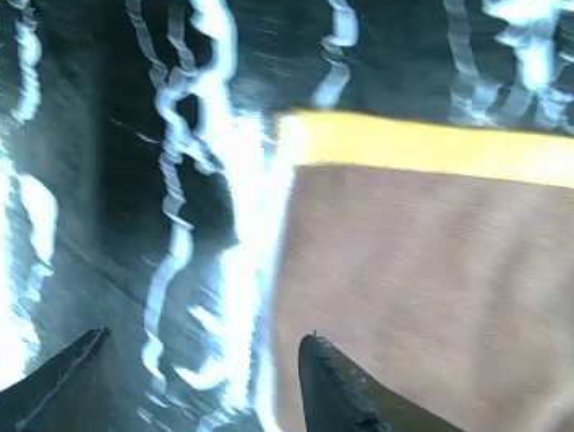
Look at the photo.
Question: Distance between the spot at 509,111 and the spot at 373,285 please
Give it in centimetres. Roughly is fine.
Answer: A straight line from the spot at 509,111 to the spot at 373,285 would be 7 centimetres long.

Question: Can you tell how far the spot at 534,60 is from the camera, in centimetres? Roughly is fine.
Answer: Seen from the camera, the spot at 534,60 lies at a depth of 21 centimetres.

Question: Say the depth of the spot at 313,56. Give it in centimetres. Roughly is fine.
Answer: Seen from the camera, the spot at 313,56 lies at a depth of 19 centimetres.

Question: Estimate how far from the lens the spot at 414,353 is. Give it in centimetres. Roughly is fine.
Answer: The distance between the lens and the spot at 414,353 is 23 centimetres.

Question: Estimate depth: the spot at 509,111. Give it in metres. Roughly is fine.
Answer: Looking through the camera, the spot at 509,111 is about 0.21 metres away.

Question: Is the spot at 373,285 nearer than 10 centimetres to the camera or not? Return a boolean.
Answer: false

